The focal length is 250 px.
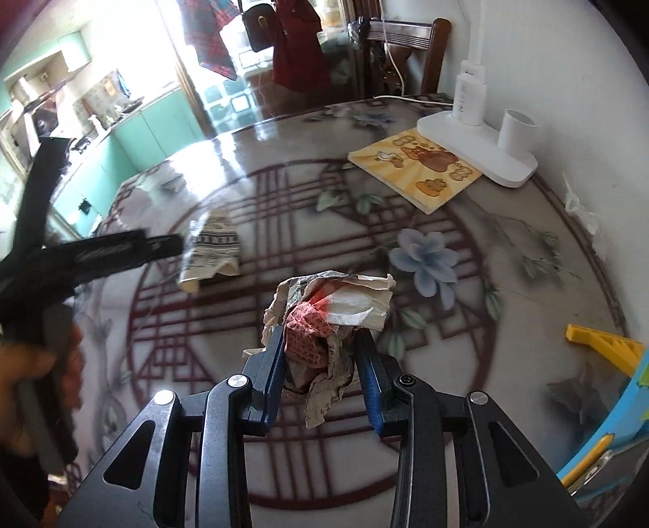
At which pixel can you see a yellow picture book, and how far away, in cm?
(414, 171), 30.4 cm

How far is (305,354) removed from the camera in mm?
96

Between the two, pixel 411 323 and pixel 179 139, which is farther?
pixel 179 139

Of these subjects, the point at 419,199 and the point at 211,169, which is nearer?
the point at 419,199

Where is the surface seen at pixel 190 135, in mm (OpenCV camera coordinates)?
(-1345, -1358, 2069)

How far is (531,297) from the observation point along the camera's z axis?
0.191 metres

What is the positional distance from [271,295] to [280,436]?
0.452ft

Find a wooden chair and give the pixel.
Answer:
[405,45]

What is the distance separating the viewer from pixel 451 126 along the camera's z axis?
33.1 cm

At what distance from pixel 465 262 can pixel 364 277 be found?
0.175 m

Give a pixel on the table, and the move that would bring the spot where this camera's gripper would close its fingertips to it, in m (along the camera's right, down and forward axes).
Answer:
[506,263], offset (0.204, -0.039, 0.088)

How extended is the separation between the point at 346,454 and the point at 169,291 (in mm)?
272

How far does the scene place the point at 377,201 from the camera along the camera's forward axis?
292mm

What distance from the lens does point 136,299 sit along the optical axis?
28.0 centimetres

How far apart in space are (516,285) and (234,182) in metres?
0.413

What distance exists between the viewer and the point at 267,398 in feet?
0.230

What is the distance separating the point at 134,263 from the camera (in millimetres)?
122

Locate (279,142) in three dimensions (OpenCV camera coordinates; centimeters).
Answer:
(-7.4, -22.7, 41.4)

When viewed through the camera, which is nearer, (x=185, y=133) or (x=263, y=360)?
(x=263, y=360)

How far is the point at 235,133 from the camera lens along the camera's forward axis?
0.484m
